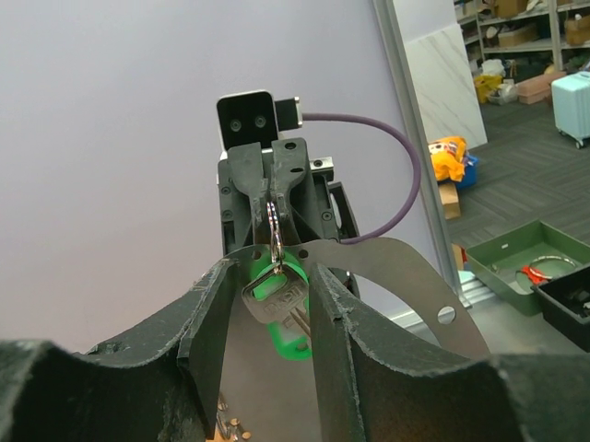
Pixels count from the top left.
Comparing how far point column 100, row 285 and point column 586, row 110 are from the camera, the farther is point column 586, row 110.
Point column 312, row 136 lies at roughly 758 mm from the camera.
From where the picture was taken, point column 557, row 222 is about 2426 mm away.
The picture puts point column 379, row 188 at a depth of 811 mm.
Out of point column 495, row 29 and point column 364, row 159, closest to the camera is point column 364, row 159.
The actual distance between point column 100, row 285 and point column 557, row 222 is close to 2536 mm.
